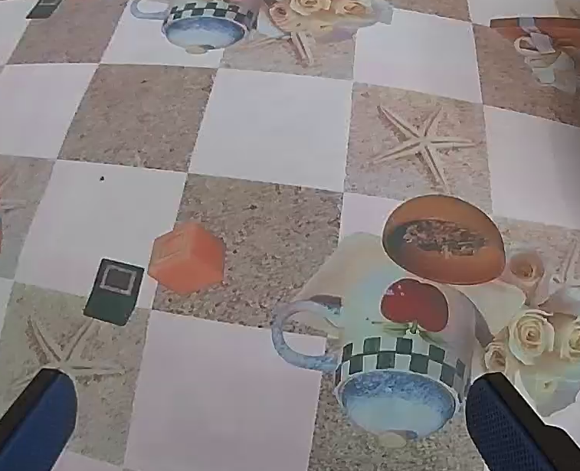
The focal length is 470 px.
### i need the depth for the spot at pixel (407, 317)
Approximately 17.3 cm.

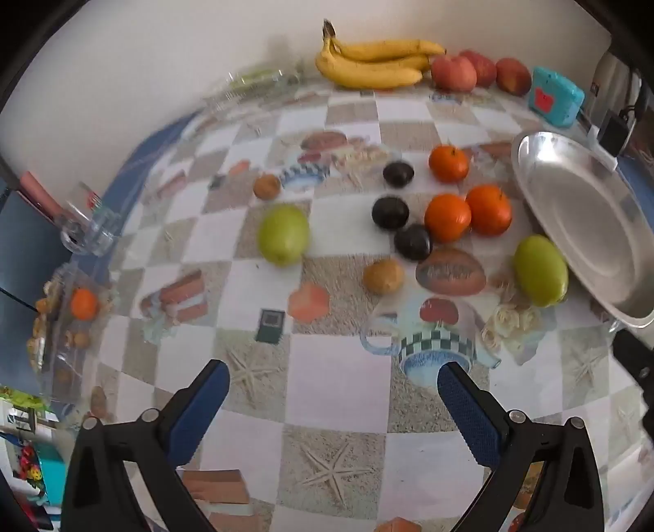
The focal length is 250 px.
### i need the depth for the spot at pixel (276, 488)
Approximately 13.6 cm.

